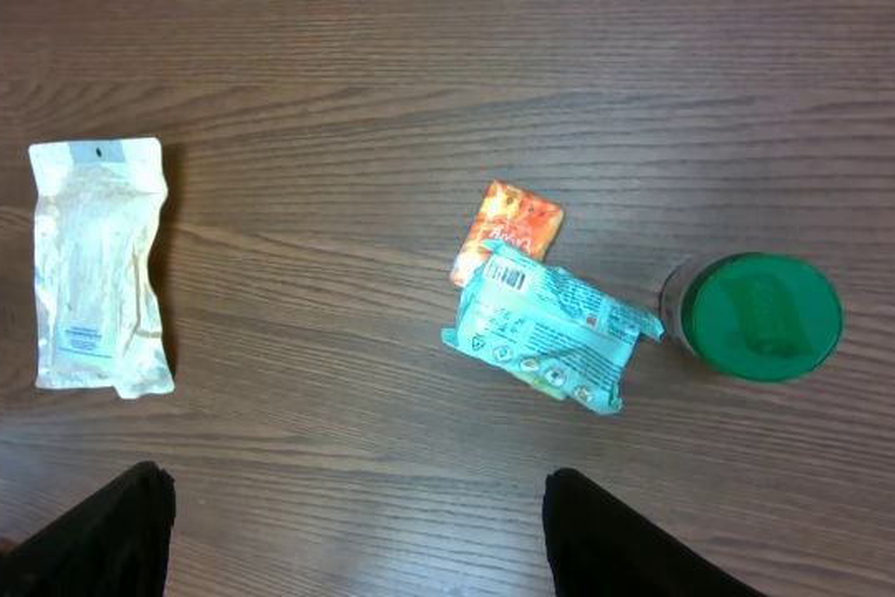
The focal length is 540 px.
### Does the small orange carton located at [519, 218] lie closer than 50 cm to the tips of the claw? Return a boolean.
True

### By how much, and which way, is the barcode off to the side of the gripper? [cm] A rough figure will do. Answer in a sentence.
I'd say 8 cm to the right.

### Relative to the hand, does the green-lidded jar fall on the left or right? Tell me briefly.
right

